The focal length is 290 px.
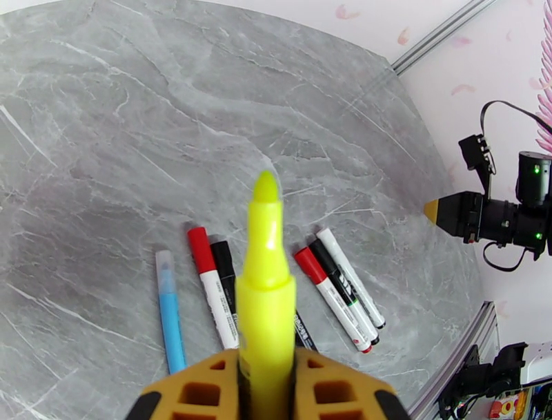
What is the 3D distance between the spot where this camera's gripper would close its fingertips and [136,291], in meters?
0.162

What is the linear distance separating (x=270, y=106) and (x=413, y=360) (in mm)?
412

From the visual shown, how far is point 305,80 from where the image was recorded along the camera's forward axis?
0.419 m

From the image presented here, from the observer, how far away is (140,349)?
194mm

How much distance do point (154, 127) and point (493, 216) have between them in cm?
42.3

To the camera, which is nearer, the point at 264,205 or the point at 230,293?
the point at 264,205

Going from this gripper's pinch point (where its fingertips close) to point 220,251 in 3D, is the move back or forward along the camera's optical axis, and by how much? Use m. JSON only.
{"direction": "forward", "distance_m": 0.155}

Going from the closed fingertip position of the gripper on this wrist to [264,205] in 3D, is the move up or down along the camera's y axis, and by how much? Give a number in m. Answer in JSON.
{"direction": "up", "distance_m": 0.051}

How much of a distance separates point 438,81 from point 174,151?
0.739 metres

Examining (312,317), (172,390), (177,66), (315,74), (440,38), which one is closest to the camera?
(172,390)

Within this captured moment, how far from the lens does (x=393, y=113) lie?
0.551 meters

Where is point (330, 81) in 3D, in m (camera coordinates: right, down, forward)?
(0.108, -0.237, 0.459)

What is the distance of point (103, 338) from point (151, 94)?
24.4cm

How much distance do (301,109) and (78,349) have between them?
1.273 ft

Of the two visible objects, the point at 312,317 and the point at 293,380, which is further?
the point at 312,317

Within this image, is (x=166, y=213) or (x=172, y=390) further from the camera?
(x=166, y=213)

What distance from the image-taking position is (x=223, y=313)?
226 millimetres

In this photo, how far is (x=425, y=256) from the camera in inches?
17.03

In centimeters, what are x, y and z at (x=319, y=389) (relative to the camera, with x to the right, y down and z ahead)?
(1.4, 4.7, 6.8)

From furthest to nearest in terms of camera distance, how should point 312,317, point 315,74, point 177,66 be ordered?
point 315,74 > point 177,66 > point 312,317

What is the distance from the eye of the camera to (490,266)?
57.6 centimetres

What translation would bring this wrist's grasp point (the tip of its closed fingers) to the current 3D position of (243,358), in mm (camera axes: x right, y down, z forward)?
(-9, -12, -21)

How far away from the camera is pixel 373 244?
0.368m

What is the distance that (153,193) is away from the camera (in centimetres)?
24.4

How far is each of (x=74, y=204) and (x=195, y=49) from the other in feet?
0.842

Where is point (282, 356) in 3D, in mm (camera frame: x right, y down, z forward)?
(3, 35, 67)

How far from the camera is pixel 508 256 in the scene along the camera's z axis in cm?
53.7
